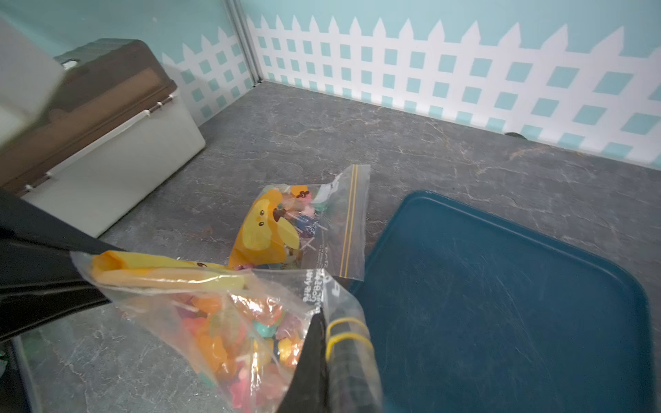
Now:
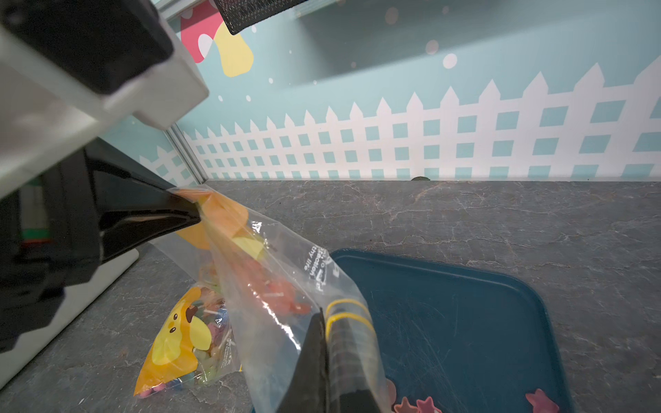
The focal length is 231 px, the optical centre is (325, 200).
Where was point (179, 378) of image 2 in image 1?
[268, 264]
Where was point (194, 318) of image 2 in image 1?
[282, 219]
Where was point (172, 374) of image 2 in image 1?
[262, 260]
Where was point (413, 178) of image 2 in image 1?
[506, 132]
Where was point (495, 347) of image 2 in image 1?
[581, 320]
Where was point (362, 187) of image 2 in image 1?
[446, 129]
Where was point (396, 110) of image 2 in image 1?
[526, 44]
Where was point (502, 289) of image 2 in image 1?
[599, 273]
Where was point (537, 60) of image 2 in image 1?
out of view
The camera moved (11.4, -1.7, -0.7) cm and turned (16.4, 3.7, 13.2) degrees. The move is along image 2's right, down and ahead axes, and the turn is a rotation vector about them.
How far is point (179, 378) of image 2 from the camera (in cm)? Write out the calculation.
In image 1: (268, 264)
Lens distortion: small, but non-square pixels can throw off triangulation
Depth ≈ 30.3 cm
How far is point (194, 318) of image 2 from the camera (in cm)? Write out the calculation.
In image 1: (282, 219)
Lens distortion: small, but non-square pixels can throw off triangulation
Depth ≈ 31.8 cm
